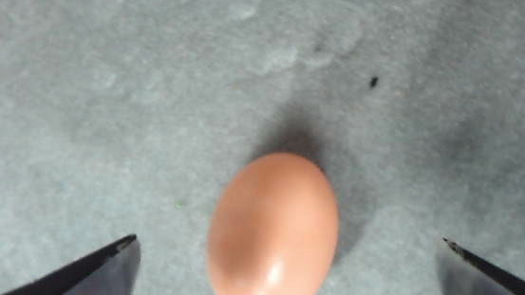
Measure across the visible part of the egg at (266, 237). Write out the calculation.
Real size ~ 4.1 cm
Endpoints: (210, 224), (333, 254)
Size in the image = sqrt((333 - 210)**2 + (254 - 224)**2) = 127 px
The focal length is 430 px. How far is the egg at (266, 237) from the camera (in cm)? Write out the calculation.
Depth = focal length * real size / size in the image = 430 * 4.1 / 127 = 13.9 cm
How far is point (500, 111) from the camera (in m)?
0.15
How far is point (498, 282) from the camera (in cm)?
10.5
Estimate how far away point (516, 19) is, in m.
0.15
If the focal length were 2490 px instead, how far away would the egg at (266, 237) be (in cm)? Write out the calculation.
Depth = focal length * real size / size in the image = 2490 * 4.1 / 127 = 80.4 cm
